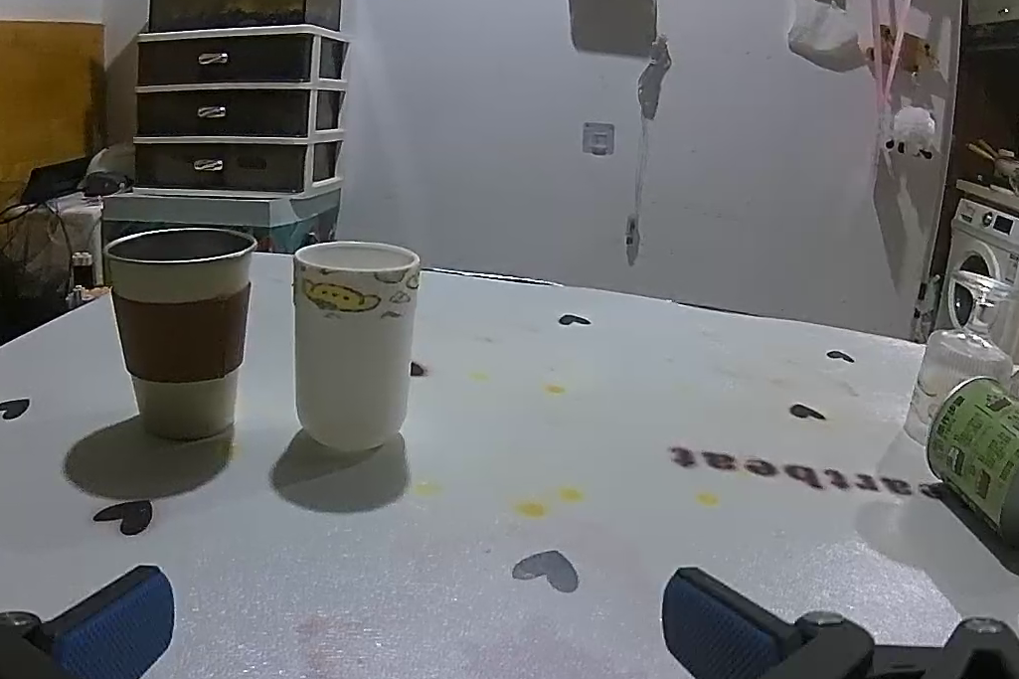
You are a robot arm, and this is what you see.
**Question:** Name the side of the brown-sleeved cup near [179, 287] where the white paper cup near [356, 291] is, left or right.
**Answer:** right

**Question:** To have a horizontal scan of the image reach the brown-sleeved cup near [179, 287] only after the white paper cup near [356, 291], should it begin at the left or right edge?
**Answer:** right

